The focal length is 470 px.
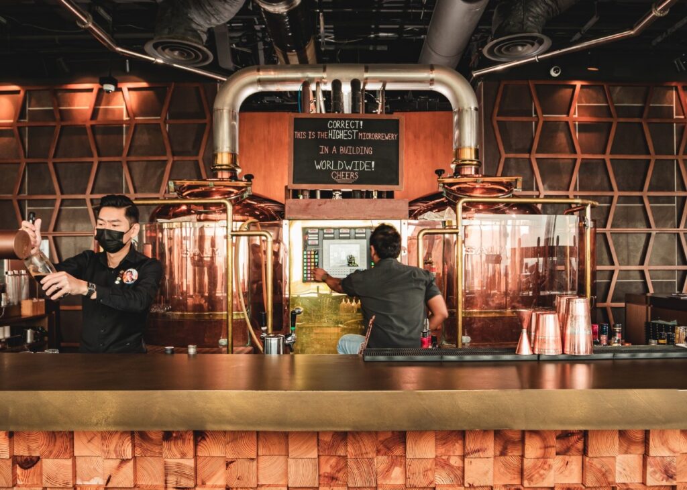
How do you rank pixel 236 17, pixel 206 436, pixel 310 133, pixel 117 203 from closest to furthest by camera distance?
pixel 206 436 → pixel 117 203 → pixel 310 133 → pixel 236 17

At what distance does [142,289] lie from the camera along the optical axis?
2.70 m

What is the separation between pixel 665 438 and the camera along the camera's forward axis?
61.1 inches

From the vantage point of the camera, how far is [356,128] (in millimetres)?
3553

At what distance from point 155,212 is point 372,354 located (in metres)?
4.56

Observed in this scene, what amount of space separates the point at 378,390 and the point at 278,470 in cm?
45

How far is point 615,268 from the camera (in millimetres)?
7098

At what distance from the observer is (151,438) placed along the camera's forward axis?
1.58 meters

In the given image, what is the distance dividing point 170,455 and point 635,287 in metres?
7.57

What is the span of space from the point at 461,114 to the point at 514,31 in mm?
1129

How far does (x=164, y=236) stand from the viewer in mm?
5195

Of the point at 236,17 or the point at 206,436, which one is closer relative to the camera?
the point at 206,436

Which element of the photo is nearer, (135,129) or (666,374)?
(666,374)

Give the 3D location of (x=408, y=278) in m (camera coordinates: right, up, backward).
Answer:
(0.38, -0.20, -2.78)

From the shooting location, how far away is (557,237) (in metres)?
5.03

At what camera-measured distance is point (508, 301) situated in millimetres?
4926

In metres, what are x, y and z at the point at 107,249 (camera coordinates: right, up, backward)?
(-1.40, -0.03, -2.81)

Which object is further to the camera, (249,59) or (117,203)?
(249,59)

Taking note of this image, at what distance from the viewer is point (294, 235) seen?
150 inches

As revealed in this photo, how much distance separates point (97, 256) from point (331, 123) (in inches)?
72.7

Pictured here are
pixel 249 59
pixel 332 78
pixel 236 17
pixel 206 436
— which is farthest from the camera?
pixel 249 59

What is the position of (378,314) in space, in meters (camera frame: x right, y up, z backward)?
(0.21, -0.41, -2.78)

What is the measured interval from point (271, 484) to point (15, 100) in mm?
8192
